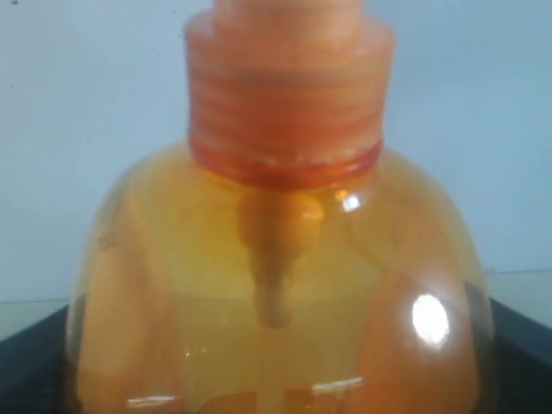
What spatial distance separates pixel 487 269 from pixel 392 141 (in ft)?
0.699

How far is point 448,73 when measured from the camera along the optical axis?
0.405 metres

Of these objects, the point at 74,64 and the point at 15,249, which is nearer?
the point at 74,64

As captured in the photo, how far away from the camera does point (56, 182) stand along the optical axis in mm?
548

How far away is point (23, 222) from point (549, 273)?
0.689 m

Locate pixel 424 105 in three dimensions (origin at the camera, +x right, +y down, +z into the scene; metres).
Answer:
(0.149, -0.082, 0.424)

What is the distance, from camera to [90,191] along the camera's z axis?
55.0 cm

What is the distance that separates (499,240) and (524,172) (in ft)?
0.300

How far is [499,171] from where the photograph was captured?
0.450 metres

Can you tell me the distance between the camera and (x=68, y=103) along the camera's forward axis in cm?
48.6

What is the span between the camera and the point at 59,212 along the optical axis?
22.65 inches

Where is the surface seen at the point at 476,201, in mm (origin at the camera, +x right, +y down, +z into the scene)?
(224, 15, 473)

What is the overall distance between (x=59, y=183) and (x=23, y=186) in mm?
52

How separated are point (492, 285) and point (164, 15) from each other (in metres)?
0.491

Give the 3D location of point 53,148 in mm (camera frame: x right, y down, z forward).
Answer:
(-269, -47, 520)

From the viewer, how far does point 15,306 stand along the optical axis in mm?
686

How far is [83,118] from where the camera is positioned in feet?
1.616

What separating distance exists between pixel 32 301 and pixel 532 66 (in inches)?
29.47

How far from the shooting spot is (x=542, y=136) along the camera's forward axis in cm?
42.3

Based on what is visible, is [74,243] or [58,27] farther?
[74,243]
